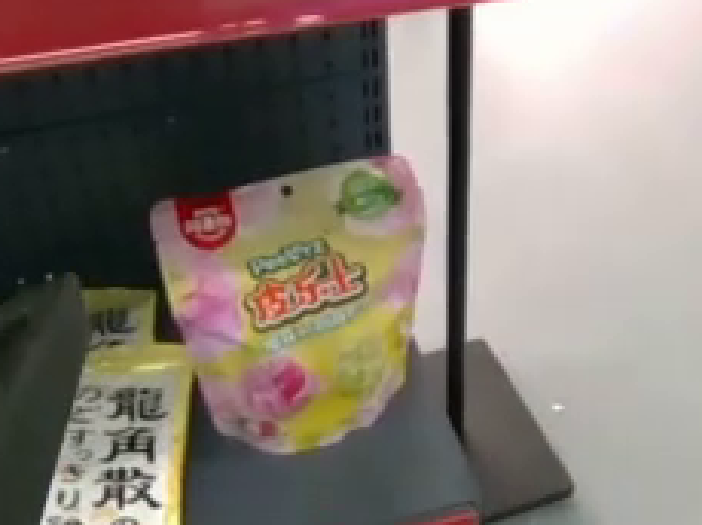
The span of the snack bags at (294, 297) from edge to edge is 16.2 cm.
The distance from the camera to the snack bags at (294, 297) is 65.1 cm.
